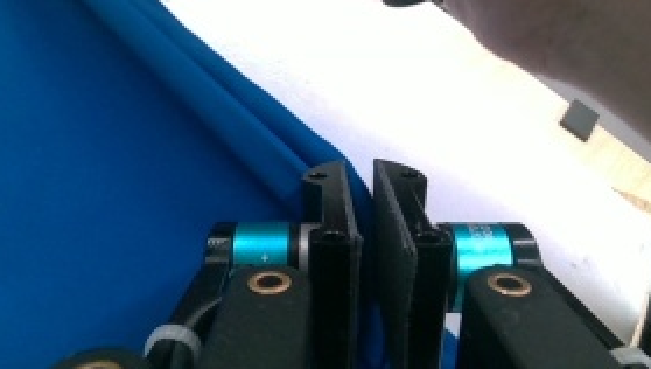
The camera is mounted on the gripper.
Question: Work out how far the fabric at x=54, y=213 is from the camera's viewpoint. Use millimetres.
Answer: 138 mm

Question: What is the distance between the fabric at x=54, y=213 and the surface at x=395, y=103, measured point to point in millimetres?
Answer: 160 mm

Question: Looking at this photo, what's the depth of the surface at x=187, y=148 in millimetres?
Answer: 168 mm

